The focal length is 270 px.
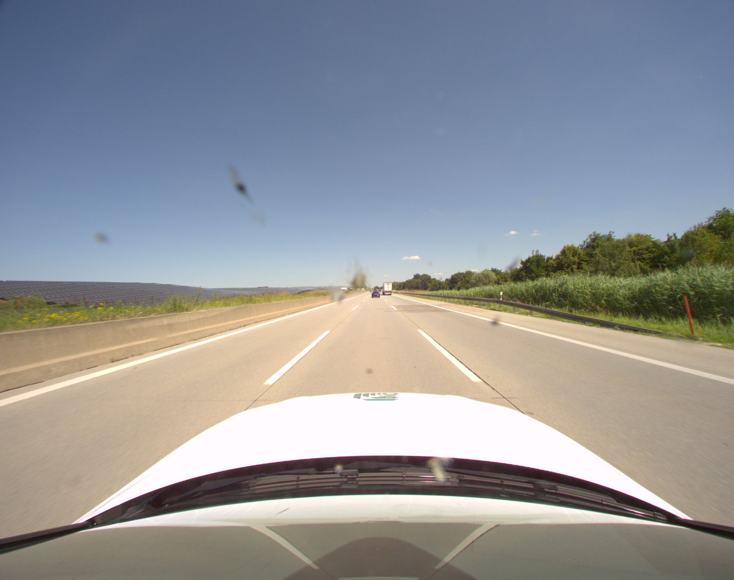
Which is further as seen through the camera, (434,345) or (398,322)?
(398,322)

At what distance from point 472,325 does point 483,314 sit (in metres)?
5.52

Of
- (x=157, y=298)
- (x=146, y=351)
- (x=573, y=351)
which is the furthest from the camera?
(x=157, y=298)

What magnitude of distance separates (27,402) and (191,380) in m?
2.00

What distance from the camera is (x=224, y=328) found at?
10.9 m

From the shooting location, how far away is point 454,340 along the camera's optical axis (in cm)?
815

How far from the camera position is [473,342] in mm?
7763

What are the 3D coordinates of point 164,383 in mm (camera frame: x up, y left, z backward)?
(-1605, 3551, -4690)

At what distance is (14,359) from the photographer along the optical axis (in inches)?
183

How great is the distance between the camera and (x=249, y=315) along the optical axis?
43.9 ft

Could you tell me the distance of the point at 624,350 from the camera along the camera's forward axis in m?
6.55

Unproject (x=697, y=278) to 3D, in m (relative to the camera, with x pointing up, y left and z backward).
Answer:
(0.40, -13.08, -11.03)

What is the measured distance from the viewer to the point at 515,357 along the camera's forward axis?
600cm

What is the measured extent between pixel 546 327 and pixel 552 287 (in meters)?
11.5

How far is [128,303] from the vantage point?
8.21m

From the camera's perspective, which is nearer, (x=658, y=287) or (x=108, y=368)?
(x=108, y=368)

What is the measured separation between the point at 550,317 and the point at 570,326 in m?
3.42

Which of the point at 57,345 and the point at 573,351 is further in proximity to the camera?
the point at 573,351

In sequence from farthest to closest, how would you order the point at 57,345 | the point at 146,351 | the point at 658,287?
the point at 658,287
the point at 146,351
the point at 57,345

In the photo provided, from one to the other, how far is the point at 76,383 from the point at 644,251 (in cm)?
5311

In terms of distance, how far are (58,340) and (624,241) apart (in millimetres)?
46239

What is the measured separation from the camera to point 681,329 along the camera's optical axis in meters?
8.39

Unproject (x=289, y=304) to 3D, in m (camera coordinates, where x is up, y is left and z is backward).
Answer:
(-1.14, 5.91, -19.59)
